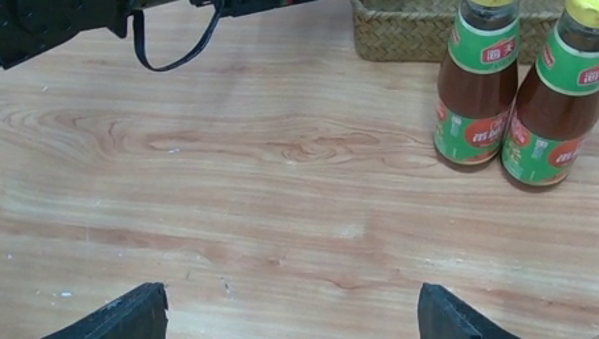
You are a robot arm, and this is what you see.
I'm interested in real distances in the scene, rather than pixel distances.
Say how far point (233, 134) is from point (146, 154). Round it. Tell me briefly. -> Straight-line distance, point (233, 134) to point (146, 154): 0.08 m.
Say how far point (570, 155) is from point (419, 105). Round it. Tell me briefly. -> Straight-line distance, point (570, 155) to point (419, 105): 0.14 m.
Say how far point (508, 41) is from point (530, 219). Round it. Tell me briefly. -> Straight-line distance, point (508, 41) to point (530, 219): 0.16 m.
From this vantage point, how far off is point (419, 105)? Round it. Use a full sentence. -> The z-distance from the camera to point (419, 105) is 0.49 m.
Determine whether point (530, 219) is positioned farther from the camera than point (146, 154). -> No
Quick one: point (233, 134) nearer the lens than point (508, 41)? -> No
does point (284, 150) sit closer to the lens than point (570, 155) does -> No
